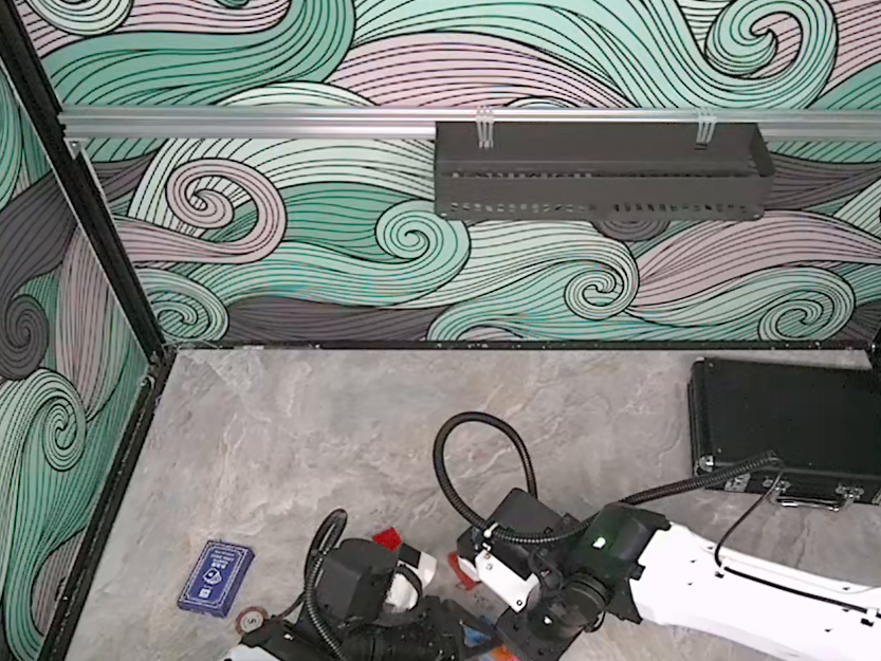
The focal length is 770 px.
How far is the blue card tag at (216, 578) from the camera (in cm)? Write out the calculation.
Opposite edges: (202, 614), (229, 541)
True span ≈ 9.4 cm
Apparent span = √((229 − 202)² + (614 − 541)²) = 78 px
Distance from the camera = focal length × true span / apparent span = 770 × 9.4 / 78 = 92.8 cm
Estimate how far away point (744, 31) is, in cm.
90.3
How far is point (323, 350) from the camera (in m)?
1.249
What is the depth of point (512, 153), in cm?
96.5
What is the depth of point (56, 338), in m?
1.018
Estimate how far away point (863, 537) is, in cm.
101.5
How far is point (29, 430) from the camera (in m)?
0.955
